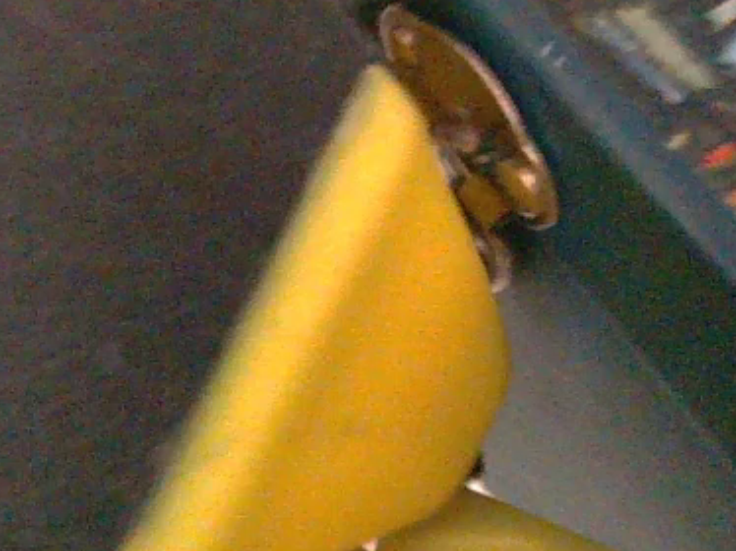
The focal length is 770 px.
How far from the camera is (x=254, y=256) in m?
0.041

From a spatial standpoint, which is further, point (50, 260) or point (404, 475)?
point (404, 475)

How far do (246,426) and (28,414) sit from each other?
0.038 ft

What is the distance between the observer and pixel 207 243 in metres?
0.041

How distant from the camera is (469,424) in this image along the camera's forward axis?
0.064 meters

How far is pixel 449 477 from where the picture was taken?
0.067 m

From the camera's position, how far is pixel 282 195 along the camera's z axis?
42 millimetres

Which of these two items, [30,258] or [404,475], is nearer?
[30,258]

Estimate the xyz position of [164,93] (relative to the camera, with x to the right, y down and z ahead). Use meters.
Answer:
(-0.011, -0.010, 0.039)

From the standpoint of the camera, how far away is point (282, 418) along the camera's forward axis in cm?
4.3

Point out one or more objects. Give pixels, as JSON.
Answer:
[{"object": "brass fitting", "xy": [469, 134]}]

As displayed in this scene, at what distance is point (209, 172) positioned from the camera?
0.040 metres

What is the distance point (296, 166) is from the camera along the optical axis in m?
0.042

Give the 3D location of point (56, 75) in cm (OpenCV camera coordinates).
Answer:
(-1.6, -1.0, 3.6)
